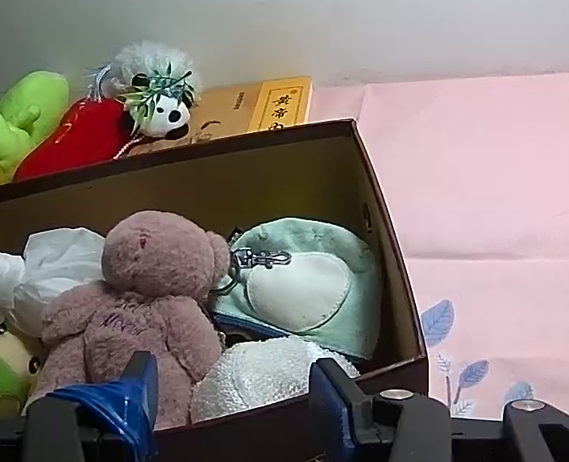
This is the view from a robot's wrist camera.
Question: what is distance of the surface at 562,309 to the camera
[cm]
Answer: approximately 37.5 cm

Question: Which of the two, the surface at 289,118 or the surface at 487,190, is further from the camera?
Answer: the surface at 289,118

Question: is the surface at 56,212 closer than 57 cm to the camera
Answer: yes

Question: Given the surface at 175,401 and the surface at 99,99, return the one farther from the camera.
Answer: the surface at 99,99

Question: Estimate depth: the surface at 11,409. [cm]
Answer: approximately 32.7 cm

